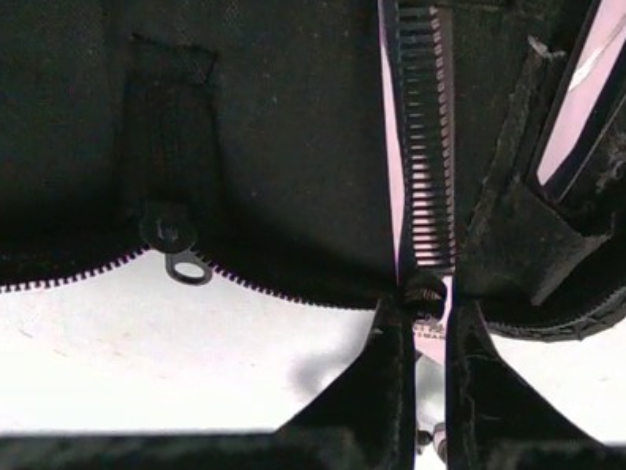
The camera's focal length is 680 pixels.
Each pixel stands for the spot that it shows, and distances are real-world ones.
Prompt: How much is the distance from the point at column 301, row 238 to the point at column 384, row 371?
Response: about 4.8 centimeters

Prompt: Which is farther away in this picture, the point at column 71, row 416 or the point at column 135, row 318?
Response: the point at column 71, row 416

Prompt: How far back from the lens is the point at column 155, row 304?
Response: about 19.1 centimeters

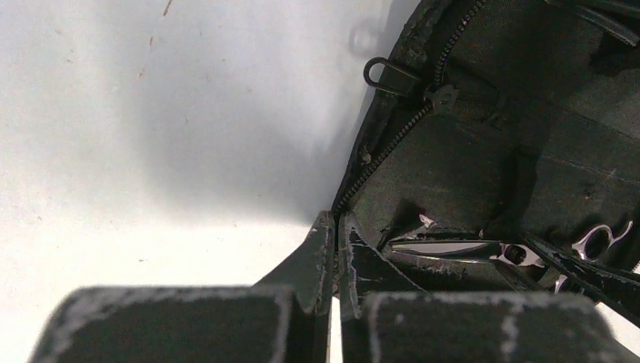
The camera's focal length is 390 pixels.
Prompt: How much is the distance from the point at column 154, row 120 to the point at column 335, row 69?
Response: about 6.0 centimeters

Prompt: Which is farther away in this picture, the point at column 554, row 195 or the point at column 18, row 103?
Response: the point at column 554, row 195

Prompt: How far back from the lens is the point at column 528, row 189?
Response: about 18.0 centimeters

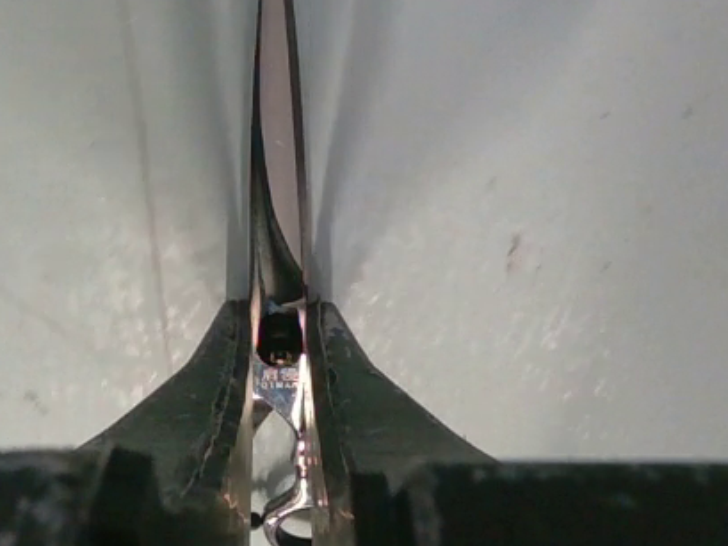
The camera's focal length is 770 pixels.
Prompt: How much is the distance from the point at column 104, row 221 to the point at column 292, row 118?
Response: about 4.0 centimeters

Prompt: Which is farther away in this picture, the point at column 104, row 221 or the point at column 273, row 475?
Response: the point at column 273, row 475

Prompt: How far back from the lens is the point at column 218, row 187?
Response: about 13.2 centimeters

